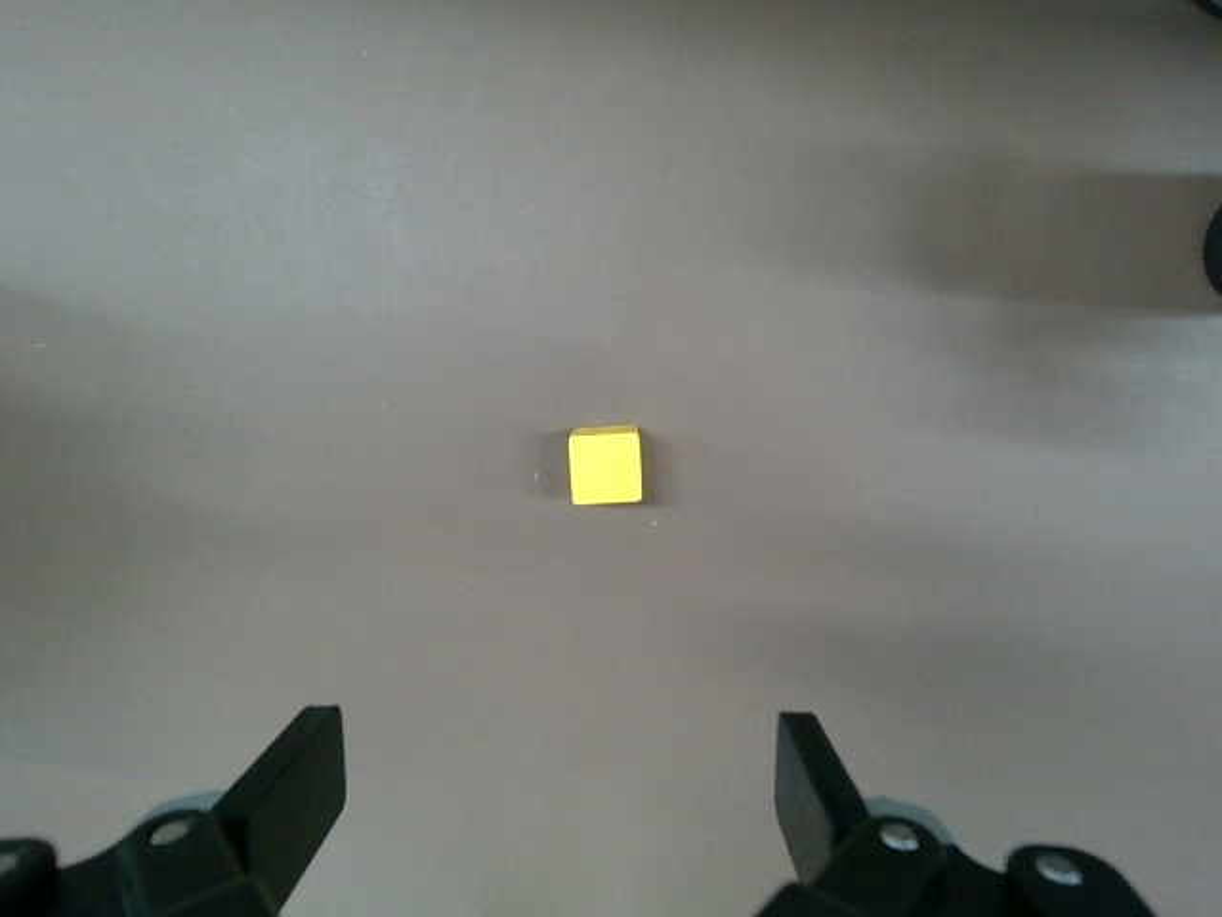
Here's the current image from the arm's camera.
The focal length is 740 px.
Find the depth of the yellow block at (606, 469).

About 20.3 inches from the camera.

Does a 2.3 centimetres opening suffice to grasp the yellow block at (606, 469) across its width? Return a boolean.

false

